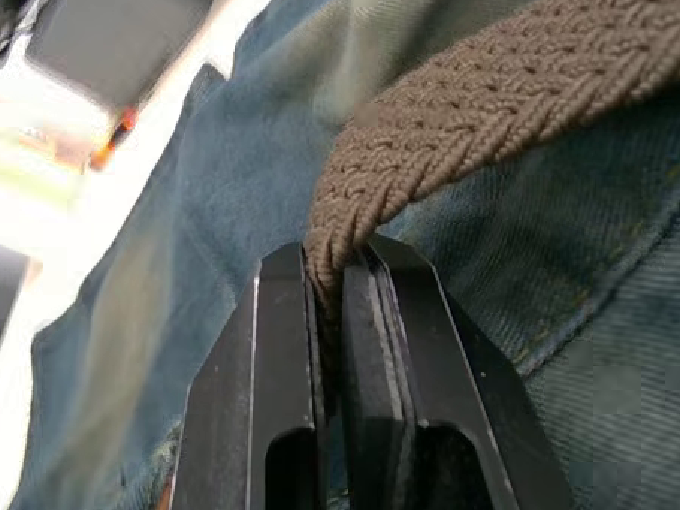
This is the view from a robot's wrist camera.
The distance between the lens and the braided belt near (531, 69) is 2.8 inches.
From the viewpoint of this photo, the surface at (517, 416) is 2.5 inches away.
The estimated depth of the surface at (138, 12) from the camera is 20.7 inches.
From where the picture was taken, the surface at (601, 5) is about 2.9 inches away.
